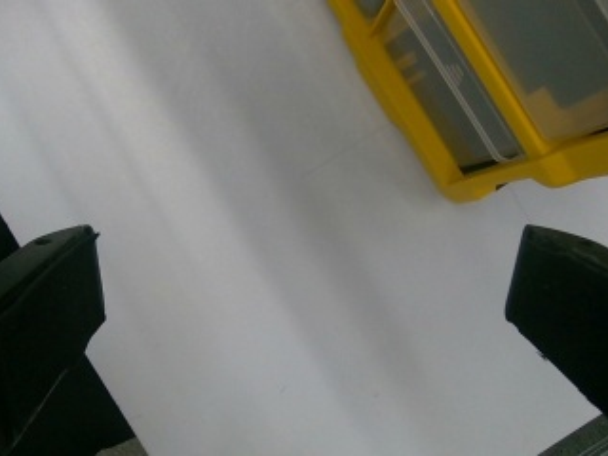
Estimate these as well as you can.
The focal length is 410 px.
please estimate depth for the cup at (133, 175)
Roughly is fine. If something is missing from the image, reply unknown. unknown
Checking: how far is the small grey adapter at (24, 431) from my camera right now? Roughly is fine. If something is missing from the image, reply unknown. unknown
